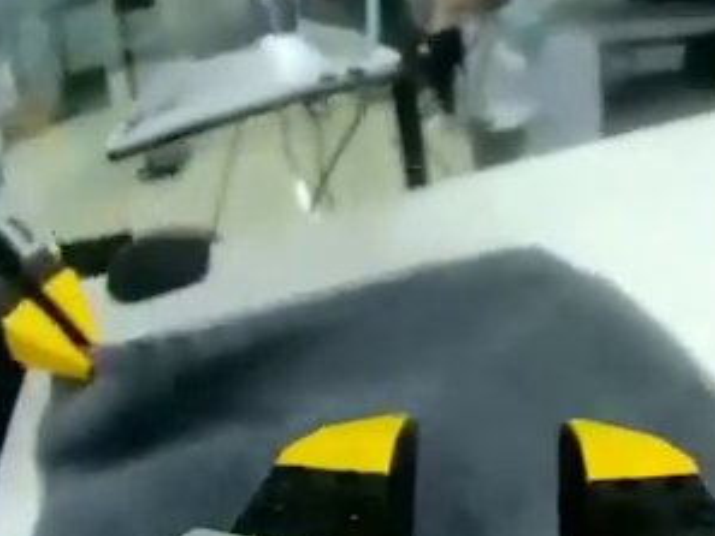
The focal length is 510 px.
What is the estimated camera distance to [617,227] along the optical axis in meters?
0.355

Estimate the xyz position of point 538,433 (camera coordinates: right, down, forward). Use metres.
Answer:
(0.077, 0.078, 0.213)

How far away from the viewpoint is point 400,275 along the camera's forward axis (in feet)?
1.162

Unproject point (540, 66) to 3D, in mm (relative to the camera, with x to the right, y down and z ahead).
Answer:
(762, -858, 1952)

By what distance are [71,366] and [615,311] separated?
0.912 ft

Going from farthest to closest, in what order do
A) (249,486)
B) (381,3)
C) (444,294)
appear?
(381,3)
(444,294)
(249,486)

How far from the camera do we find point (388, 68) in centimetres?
40.6

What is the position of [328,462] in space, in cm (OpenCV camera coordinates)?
(-0.7, 3.6, 8.9)

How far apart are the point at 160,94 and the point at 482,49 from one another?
207.3cm

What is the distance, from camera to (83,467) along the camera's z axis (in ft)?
0.743

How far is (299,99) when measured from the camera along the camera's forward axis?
0.408 meters

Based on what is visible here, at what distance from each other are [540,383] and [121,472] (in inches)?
8.41

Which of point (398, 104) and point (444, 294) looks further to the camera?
point (398, 104)

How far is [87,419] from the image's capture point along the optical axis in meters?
0.257

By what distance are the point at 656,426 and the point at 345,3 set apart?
16.59 inches

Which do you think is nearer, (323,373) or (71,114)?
(323,373)

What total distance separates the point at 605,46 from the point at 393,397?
2.020 meters

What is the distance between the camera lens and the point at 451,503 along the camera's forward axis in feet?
0.637

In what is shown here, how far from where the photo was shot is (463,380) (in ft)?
0.823

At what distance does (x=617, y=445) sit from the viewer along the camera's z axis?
0.094m

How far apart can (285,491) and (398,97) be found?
59.5 centimetres

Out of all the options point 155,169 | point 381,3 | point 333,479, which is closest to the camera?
point 333,479

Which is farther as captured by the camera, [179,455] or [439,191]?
[439,191]
